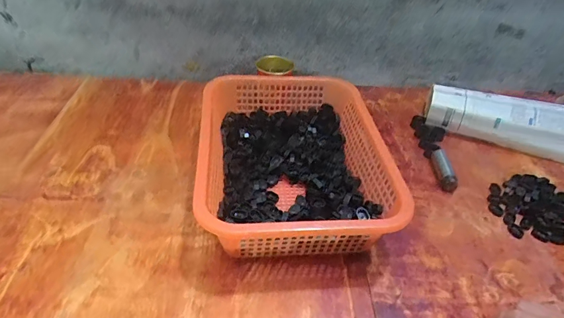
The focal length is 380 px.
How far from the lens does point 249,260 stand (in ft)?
1.505

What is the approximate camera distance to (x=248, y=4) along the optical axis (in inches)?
27.68

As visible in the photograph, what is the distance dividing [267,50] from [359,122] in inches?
11.65

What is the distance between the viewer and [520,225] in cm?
53.9

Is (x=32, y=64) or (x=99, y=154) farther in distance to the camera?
(x=32, y=64)

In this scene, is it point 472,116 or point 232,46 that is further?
point 232,46

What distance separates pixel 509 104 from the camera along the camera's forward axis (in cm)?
67.0

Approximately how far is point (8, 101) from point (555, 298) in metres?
0.896

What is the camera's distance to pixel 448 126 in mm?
687

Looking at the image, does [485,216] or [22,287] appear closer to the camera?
[22,287]

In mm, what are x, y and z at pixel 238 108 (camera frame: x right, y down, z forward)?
(-74, -86, 653)

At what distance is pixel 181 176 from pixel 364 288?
0.993 ft

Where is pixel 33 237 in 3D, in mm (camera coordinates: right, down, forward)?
(-311, 98, 477)

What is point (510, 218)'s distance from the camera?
0.546 meters

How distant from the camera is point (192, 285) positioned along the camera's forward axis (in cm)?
43.9

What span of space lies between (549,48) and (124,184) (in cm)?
87.8

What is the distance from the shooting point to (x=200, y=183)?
17.63 inches

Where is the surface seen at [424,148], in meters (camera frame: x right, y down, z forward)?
(0.242, -0.017, 0.646)

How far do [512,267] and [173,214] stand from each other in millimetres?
449

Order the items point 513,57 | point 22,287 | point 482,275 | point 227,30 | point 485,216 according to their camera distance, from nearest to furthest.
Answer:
point 22,287 < point 482,275 < point 485,216 < point 227,30 < point 513,57

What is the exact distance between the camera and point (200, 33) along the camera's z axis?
2.441 feet

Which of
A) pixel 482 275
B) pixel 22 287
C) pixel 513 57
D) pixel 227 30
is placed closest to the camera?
pixel 22 287

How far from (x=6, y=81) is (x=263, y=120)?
1.716ft
